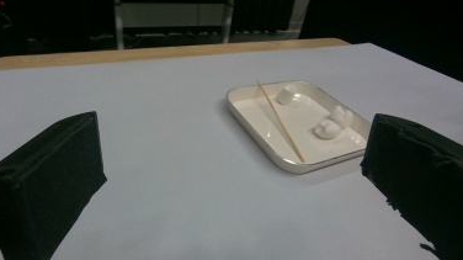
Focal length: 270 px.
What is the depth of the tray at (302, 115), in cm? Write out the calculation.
Physical size ≈ 15.8 cm
Edges: (237, 87), (348, 159)
Size in the image = √((348 - 237)² + (159 - 87)²) = 132 px
Depth = focal length × physical size / size in the image = 270 × 15.8 / 132 = 32.3 cm
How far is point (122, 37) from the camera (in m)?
1.69
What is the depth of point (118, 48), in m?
1.71
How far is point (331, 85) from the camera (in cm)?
44.3
